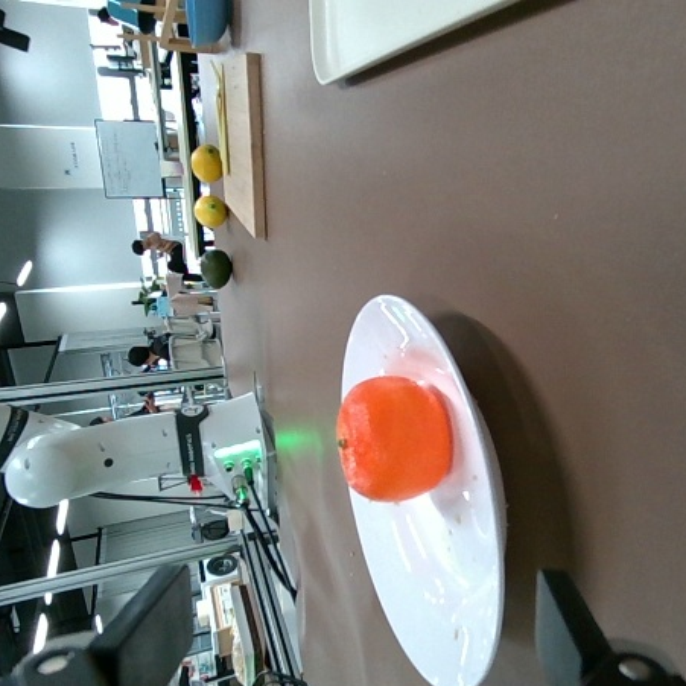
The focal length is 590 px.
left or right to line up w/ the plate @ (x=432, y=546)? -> Pretty sure it's right.
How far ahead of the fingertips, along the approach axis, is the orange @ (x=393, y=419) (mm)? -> Roughly 162 mm ahead of the tips.
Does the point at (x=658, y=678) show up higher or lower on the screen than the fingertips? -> In the photo, the point at (x=658, y=678) appears lower than the fingertips.
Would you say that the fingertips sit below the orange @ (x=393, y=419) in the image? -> Yes.
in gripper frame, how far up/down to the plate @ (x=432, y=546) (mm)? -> It's 81 mm down in the gripper's frame.
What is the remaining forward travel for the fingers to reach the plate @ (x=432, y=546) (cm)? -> That'd be 21.0 cm.
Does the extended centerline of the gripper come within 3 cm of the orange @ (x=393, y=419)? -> yes
